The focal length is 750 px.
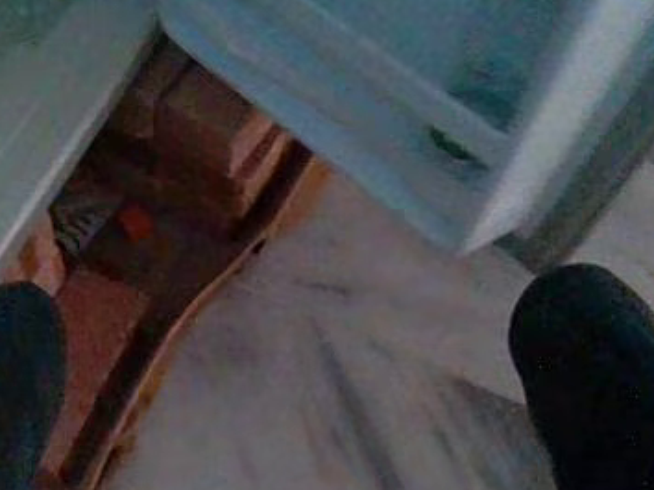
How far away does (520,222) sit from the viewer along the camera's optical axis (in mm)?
532

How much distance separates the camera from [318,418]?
0.812 metres

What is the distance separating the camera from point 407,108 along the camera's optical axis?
492 mm

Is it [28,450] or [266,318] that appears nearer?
[28,450]

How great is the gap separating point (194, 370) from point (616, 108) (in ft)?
1.723

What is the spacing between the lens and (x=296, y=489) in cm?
76.6

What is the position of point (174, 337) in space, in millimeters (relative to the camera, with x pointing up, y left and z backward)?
(-98, 161, -773)

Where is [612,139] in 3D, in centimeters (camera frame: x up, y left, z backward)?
(6.0, -16.3, -46.0)

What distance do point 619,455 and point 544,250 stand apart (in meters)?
0.475

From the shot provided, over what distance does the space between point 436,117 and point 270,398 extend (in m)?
0.439

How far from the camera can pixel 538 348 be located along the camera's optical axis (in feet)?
0.331

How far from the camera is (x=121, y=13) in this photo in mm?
716

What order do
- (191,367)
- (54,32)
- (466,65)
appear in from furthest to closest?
(191,367) > (54,32) > (466,65)

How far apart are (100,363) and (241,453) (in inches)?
6.99

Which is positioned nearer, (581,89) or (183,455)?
(581,89)

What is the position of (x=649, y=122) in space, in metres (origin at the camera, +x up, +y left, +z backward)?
(0.066, -0.174, -0.437)

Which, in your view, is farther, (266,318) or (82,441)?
(266,318)

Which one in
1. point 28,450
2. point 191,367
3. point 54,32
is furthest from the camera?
point 191,367

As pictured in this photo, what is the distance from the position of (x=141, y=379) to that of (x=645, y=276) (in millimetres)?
644

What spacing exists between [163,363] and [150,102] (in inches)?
10.61

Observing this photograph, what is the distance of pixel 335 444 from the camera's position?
80.0cm

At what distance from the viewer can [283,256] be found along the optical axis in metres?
0.913

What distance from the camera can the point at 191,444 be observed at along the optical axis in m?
0.770
